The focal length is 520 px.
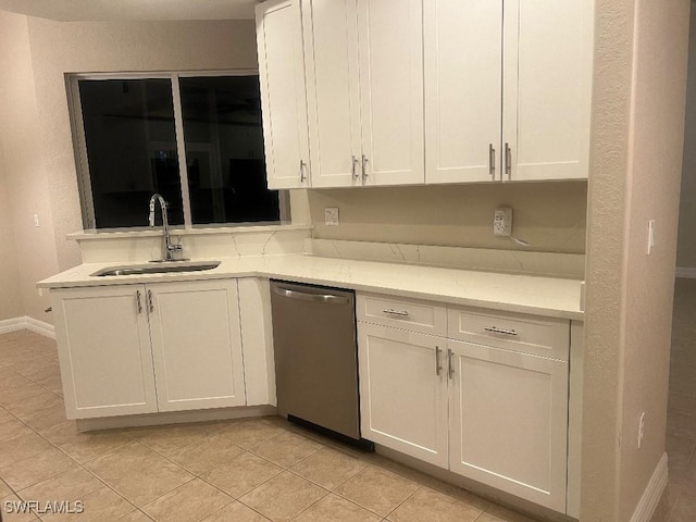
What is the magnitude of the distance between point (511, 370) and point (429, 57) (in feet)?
4.44

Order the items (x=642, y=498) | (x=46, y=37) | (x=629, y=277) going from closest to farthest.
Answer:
1. (x=629, y=277)
2. (x=642, y=498)
3. (x=46, y=37)

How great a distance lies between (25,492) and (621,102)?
2.81m

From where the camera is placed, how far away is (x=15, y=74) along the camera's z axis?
13.6ft

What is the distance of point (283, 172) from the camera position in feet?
9.59

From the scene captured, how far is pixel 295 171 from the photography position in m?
2.87

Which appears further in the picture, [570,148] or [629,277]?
[570,148]

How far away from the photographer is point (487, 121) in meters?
2.11

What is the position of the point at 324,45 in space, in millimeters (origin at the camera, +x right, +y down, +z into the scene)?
(-117, -1081, 2598)

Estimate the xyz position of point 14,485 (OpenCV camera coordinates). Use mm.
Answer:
(-1544, 1040, 2402)

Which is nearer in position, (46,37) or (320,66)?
(320,66)

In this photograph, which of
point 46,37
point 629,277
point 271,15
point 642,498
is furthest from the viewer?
point 46,37

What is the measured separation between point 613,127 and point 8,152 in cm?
488

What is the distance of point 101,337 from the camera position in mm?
2777

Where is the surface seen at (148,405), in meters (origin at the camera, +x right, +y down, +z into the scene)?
(-1.10, 0.79, 2.85)

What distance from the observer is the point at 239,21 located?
12.2 ft

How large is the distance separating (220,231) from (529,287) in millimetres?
1956

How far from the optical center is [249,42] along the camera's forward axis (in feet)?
12.3

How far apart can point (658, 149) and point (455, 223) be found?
1.10 m

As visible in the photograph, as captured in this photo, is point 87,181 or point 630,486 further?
point 87,181

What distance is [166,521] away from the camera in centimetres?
210

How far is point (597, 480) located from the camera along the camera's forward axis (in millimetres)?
1642

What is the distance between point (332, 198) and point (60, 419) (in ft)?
6.88
